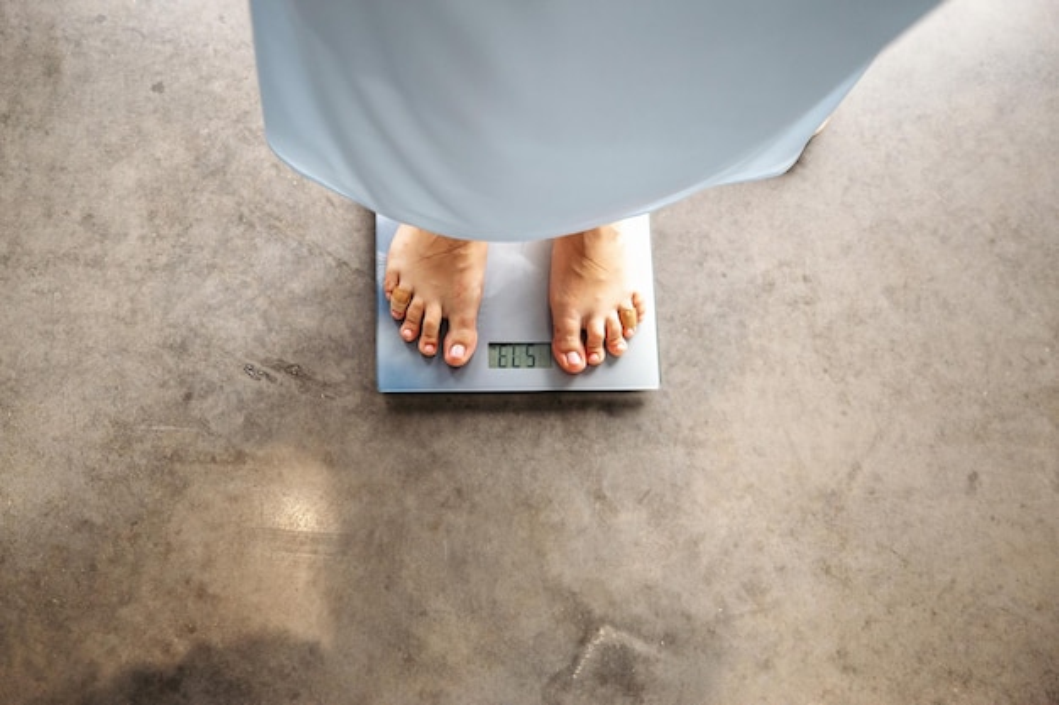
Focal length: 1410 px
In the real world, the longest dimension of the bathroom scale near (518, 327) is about 30 centimeters.
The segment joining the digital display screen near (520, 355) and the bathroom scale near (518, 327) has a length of 3 centimeters.
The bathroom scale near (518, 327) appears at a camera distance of 152 centimeters.
